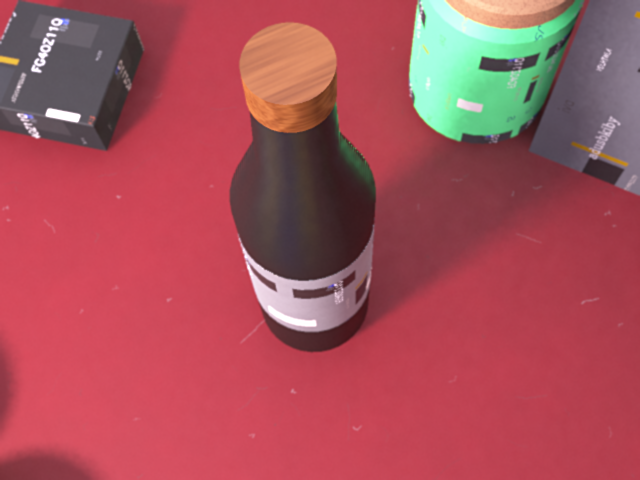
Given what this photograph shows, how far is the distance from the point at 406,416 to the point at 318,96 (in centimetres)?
23.9

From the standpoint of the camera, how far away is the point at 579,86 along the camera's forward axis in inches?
17.16

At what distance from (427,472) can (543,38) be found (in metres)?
0.224

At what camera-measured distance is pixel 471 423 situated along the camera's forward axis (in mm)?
451

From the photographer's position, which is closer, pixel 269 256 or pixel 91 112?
pixel 269 256

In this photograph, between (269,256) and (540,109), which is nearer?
(269,256)

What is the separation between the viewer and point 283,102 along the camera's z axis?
26.0cm

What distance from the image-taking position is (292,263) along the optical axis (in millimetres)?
343

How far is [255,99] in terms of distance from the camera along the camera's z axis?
26.5 cm

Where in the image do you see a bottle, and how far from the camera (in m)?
(302, 193), 0.312 m

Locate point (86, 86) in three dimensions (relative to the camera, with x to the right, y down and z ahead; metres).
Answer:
(-0.136, -0.089, 0.500)

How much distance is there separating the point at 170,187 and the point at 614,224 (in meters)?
0.258

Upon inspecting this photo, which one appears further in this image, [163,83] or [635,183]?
[163,83]

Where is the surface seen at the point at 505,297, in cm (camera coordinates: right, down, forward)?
(10.3, 3.2, 47.7)

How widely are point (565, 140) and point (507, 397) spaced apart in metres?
0.147

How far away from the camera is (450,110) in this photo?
483 millimetres

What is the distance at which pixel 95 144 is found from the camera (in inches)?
20.19

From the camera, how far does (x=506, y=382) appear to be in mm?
459
